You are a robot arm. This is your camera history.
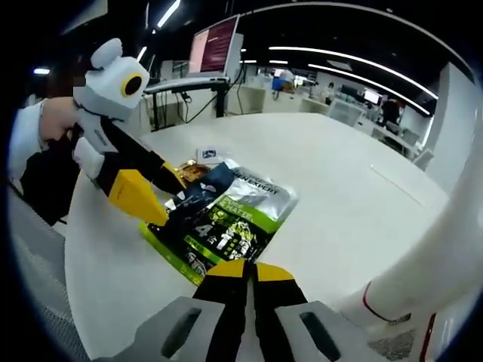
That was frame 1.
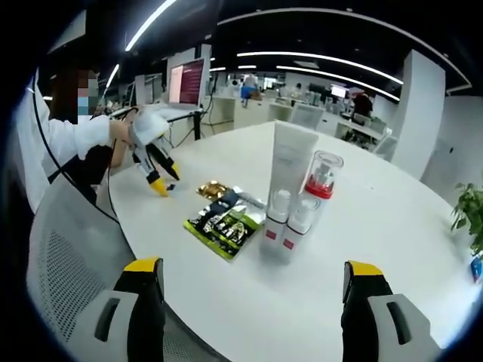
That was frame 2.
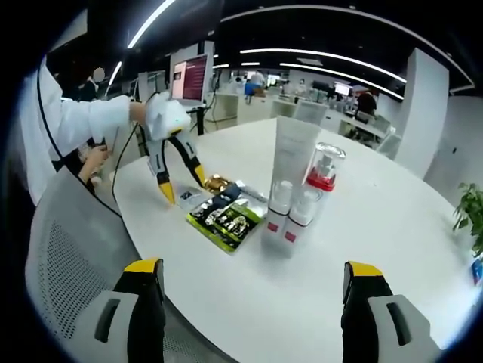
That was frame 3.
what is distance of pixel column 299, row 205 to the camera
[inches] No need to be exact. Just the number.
7
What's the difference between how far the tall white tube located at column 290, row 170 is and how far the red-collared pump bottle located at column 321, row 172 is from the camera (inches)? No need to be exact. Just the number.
1
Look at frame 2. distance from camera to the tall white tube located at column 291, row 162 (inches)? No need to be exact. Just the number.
8
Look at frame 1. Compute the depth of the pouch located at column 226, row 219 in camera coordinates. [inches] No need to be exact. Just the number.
6
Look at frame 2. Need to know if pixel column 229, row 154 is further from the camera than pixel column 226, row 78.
No
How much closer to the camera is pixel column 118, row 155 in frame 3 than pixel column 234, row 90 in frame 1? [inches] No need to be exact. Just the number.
70
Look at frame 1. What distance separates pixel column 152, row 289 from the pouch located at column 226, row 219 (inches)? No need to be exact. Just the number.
4
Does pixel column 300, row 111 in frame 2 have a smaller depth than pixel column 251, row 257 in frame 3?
No
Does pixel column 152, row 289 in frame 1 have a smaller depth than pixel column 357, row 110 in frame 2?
Yes
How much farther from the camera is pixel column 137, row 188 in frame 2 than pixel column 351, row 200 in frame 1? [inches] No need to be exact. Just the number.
6
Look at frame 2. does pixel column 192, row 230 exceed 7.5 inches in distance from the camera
Yes
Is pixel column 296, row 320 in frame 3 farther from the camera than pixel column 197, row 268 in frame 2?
No
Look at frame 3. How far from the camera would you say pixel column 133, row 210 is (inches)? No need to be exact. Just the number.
11
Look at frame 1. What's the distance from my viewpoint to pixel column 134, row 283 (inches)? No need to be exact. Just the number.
3
